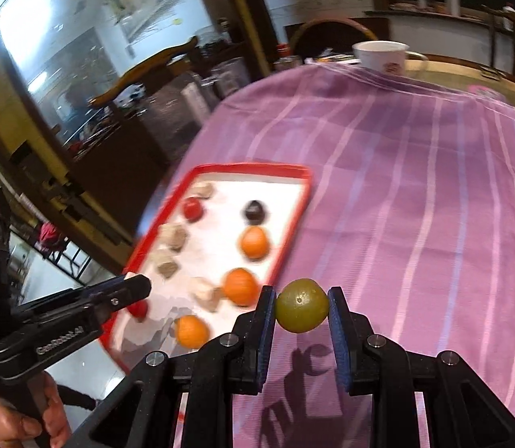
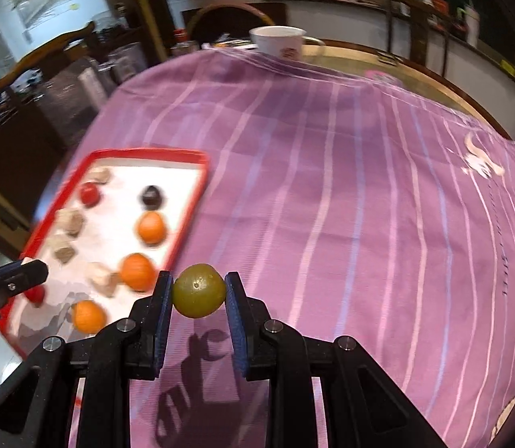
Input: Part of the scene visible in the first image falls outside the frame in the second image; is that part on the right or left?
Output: left
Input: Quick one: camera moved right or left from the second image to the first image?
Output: left
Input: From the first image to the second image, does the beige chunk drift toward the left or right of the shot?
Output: left
